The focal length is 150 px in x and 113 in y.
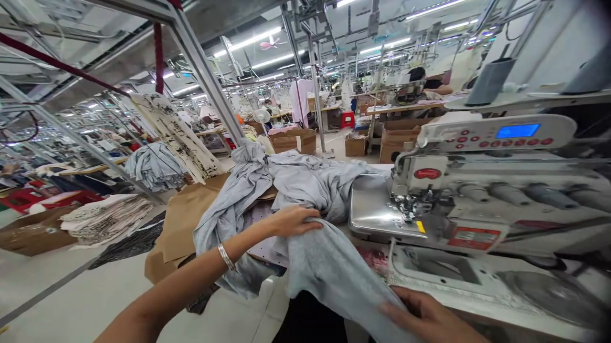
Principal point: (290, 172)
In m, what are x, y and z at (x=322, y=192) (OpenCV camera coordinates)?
(0.083, 0.068, 0.385)

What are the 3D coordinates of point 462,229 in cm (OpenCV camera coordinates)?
(29.1, 12.7, 25.1)

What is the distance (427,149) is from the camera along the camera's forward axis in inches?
8.70

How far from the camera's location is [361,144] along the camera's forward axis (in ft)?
6.777

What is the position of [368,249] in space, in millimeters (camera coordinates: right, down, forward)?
(178, 229, 338)

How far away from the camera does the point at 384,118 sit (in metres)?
1.863

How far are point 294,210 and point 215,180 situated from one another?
1.783 feet

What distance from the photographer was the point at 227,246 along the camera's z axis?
0.872 ft

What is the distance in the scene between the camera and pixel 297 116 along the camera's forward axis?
10.224 feet

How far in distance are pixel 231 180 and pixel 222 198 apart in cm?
13.1

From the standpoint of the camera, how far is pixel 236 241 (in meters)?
0.271

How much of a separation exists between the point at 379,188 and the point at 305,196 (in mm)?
184

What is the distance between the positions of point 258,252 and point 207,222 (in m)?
0.167

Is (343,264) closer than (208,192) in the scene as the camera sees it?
Yes

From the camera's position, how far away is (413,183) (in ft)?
0.823

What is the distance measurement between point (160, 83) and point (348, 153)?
216.5cm

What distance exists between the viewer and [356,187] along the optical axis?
38.8 centimetres

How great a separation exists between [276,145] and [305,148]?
0.412 meters

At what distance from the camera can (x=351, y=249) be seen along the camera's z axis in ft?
0.932
